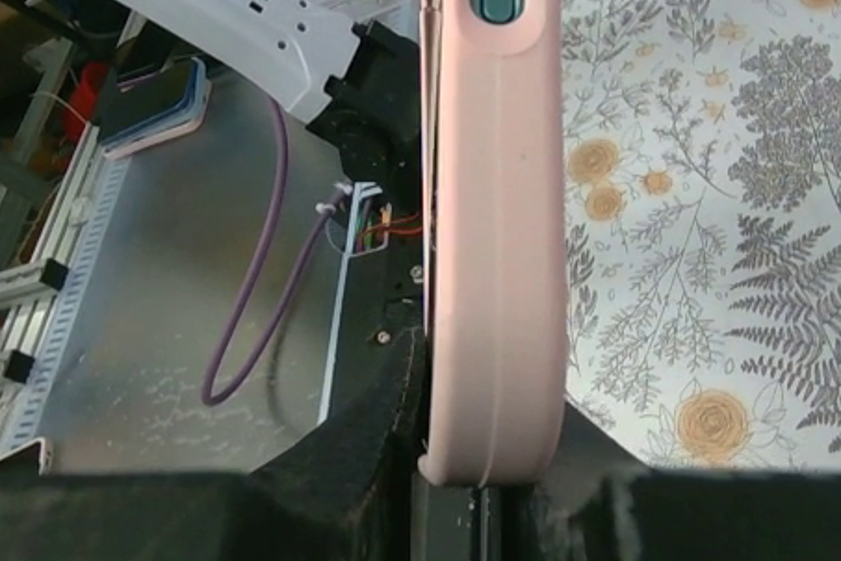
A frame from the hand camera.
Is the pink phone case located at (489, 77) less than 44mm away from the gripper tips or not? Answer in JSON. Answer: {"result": false}
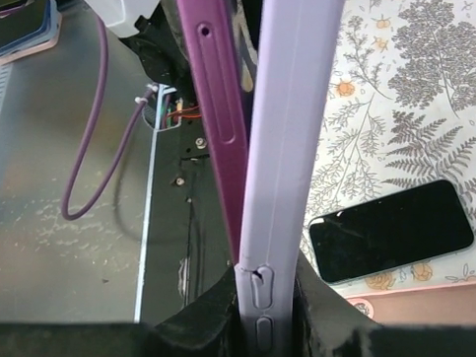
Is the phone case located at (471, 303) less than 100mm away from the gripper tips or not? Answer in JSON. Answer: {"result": false}
